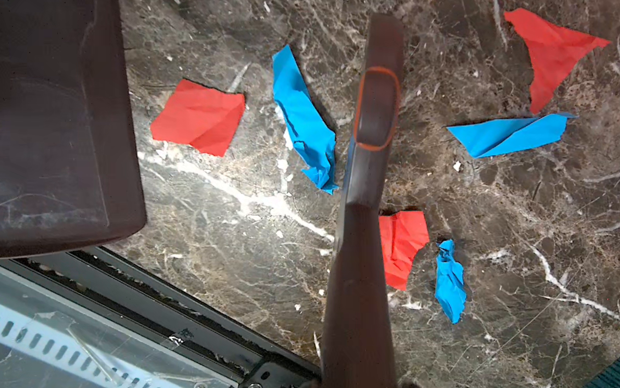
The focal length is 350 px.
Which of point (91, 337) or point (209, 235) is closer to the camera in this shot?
point (209, 235)

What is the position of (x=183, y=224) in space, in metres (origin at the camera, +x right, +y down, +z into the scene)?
(-0.099, 0.024, 0.299)

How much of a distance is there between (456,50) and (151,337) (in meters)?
0.34

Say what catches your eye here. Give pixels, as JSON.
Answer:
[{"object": "dark brown brush", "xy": [364, 259]}]

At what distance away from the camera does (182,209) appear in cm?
29.4

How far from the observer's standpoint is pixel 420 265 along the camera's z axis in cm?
31.2

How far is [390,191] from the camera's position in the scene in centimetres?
28.7

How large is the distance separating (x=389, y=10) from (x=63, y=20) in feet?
0.69

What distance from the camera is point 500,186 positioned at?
0.932 feet

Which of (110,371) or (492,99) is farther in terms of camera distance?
(110,371)

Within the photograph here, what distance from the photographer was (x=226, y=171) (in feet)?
0.93

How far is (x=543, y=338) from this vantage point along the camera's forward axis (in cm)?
34.4

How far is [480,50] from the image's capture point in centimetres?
24.7

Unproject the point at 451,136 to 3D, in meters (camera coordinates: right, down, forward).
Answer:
(0.115, -0.043, 0.270)

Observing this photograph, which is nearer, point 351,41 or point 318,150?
point 351,41

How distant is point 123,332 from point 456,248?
12.08 inches

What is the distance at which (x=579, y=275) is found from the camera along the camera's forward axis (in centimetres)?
31.5

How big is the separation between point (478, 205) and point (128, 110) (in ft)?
0.92
